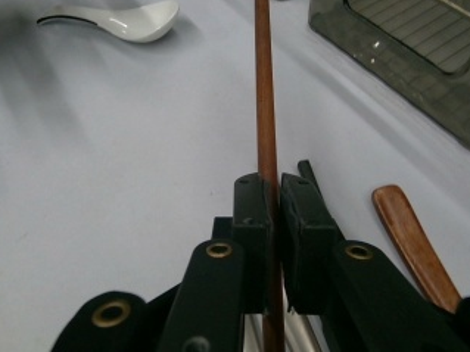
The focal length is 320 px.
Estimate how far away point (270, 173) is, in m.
0.10
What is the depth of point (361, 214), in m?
0.16
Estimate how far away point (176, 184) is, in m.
0.18
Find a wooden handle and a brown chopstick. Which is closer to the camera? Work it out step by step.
Wooden handle: pixel (413, 245), depth ≈ 14.9 cm
Brown chopstick: pixel (264, 93), depth ≈ 10.2 cm
Comparison: 10.2 < 14.9
Closer: brown chopstick
